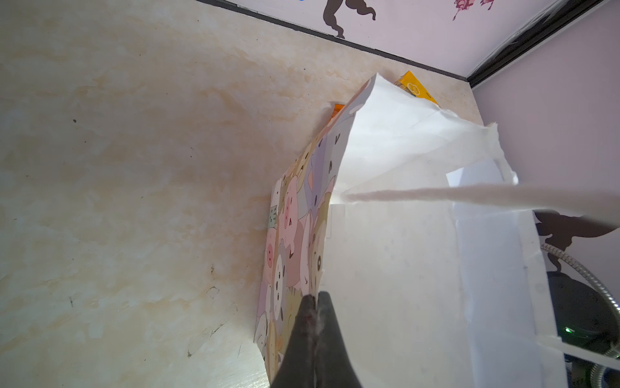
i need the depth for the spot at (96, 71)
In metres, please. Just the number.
0.304

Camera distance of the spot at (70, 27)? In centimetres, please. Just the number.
30.6

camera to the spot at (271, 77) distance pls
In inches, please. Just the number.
16.6

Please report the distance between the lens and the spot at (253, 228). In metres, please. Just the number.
0.334

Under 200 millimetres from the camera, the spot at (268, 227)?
no

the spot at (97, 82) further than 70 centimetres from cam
no

